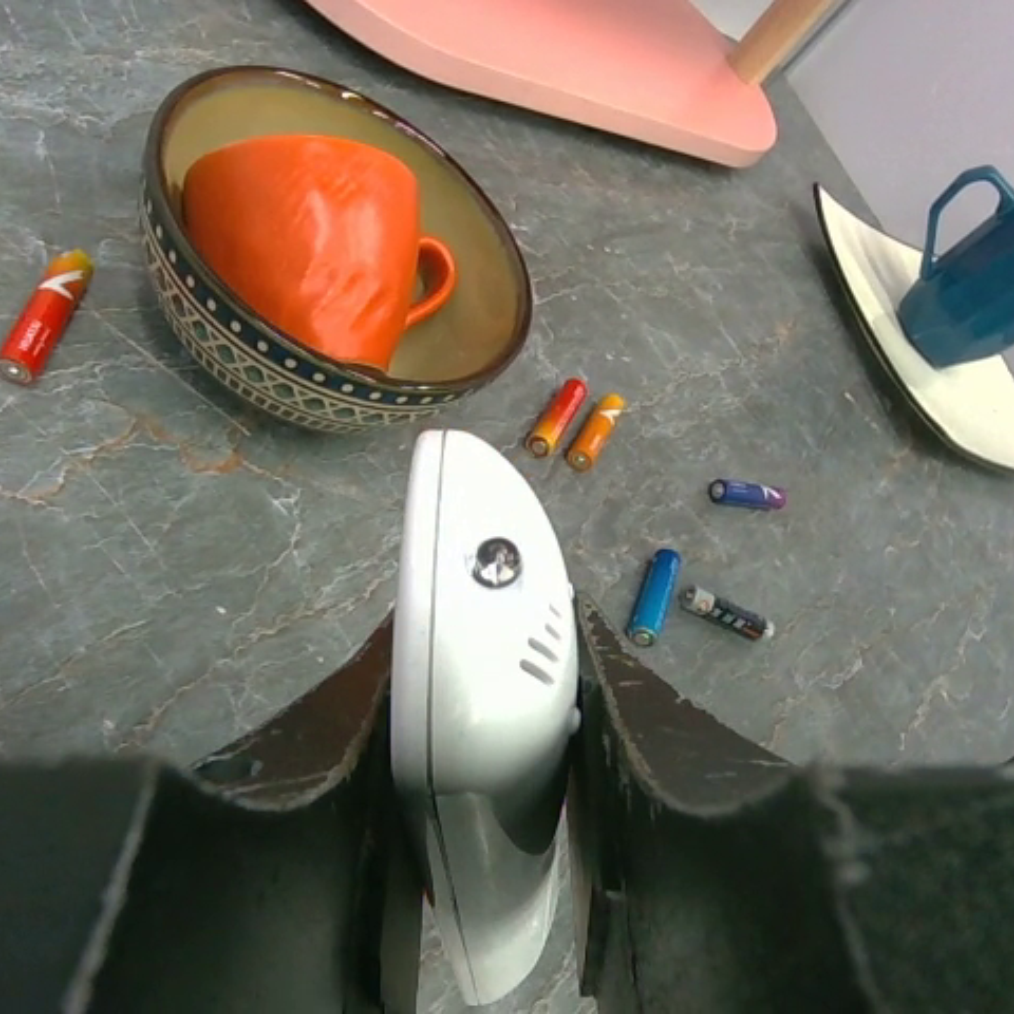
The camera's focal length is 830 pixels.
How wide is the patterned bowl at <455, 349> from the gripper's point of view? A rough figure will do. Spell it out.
Ten centimetres.
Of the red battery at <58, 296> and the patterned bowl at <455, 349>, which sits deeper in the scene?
The patterned bowl.
